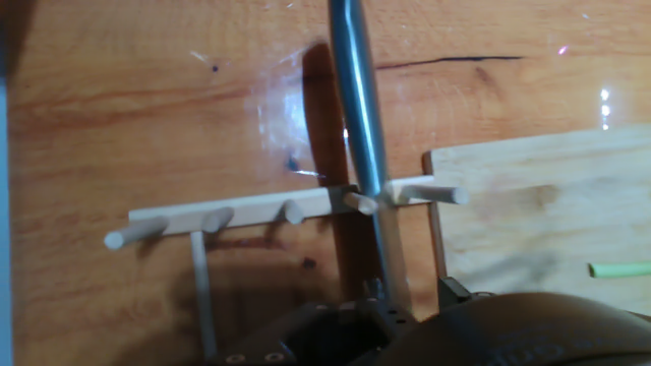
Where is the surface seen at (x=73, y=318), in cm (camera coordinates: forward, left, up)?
(31.6, 17.7, -9.2)

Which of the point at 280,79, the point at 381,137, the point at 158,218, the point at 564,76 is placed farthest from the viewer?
the point at 564,76

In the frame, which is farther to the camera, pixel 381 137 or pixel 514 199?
pixel 514 199

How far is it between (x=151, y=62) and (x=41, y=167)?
0.104 metres

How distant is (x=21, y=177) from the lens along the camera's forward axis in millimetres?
315

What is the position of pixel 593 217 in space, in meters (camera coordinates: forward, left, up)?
(0.344, -0.195, -0.024)

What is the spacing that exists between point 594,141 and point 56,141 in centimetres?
38.7

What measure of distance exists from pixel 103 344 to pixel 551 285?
0.322m

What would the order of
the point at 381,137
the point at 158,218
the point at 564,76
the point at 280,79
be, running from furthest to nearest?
1. the point at 564,76
2. the point at 280,79
3. the point at 158,218
4. the point at 381,137

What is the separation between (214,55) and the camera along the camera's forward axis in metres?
0.331

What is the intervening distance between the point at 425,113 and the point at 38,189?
11.02 inches

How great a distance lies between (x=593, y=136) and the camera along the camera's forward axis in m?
0.346

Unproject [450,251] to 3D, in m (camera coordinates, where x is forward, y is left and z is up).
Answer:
(0.331, -0.085, -0.048)

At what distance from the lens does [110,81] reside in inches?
12.70

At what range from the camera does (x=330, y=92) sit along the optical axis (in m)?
0.341

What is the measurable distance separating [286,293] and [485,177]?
6.59 inches

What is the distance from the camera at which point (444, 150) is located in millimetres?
331

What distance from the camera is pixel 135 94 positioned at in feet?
1.064

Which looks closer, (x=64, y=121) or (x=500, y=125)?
(x=64, y=121)

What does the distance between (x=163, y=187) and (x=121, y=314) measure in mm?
92

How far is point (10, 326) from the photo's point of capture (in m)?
0.311

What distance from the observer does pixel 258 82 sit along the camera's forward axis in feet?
1.098

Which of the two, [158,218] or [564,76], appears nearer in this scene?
[158,218]
